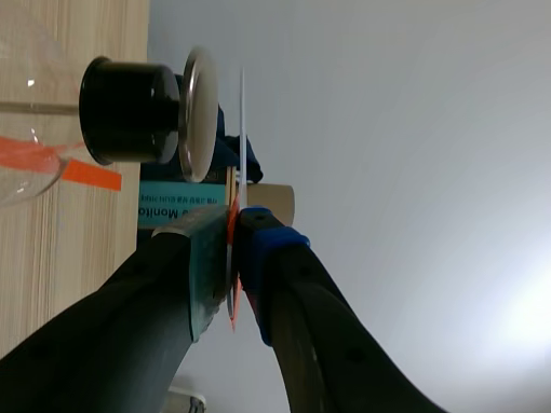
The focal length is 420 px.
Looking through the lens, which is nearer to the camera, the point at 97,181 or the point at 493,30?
the point at 97,181

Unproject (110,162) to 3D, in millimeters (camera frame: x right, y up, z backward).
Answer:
(-61, 16, -156)

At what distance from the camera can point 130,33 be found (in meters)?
0.48

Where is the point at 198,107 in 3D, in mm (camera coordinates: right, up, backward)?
(-28, 36, -153)

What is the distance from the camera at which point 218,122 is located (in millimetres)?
704

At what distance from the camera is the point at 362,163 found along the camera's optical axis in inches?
44.34

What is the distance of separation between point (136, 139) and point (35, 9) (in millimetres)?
230

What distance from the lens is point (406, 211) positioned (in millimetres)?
1225

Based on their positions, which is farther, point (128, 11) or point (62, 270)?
point (128, 11)

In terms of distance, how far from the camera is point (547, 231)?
48.64 inches

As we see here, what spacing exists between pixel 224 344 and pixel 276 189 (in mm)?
1283

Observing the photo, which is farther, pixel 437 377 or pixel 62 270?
pixel 437 377

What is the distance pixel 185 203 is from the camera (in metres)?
0.60

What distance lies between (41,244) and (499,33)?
0.98m

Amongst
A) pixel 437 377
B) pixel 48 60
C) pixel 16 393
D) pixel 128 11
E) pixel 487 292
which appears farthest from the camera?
pixel 437 377

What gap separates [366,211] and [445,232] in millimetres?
255

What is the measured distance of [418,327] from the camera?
1.61m

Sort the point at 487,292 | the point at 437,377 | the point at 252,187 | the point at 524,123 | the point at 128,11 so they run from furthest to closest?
the point at 437,377 → the point at 487,292 → the point at 524,123 → the point at 252,187 → the point at 128,11

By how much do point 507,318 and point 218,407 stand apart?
4.825 feet

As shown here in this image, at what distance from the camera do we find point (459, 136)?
1061 mm

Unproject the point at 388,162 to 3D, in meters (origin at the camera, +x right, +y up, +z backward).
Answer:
(0.298, 0.117, -1.119)

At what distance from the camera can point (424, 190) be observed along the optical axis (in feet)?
3.84

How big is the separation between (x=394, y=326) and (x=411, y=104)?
940mm
